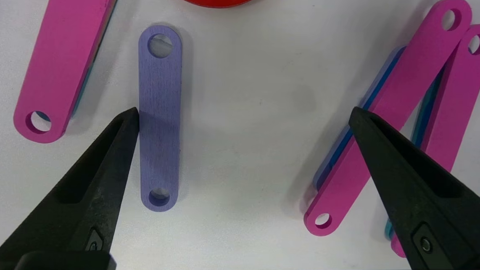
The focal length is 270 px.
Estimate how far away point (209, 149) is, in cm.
13.6
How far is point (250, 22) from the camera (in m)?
0.122
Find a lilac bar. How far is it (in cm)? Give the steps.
Position in the image: (159, 116)
Edges: (160, 25), (160, 211)
Apparent span = 211 - 25 = 186 px
Actual span: about 8.6 cm
Distance = focal length * actual span / apparent span = 270 * 8.6 / 186 = 12.5 cm
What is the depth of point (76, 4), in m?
0.104
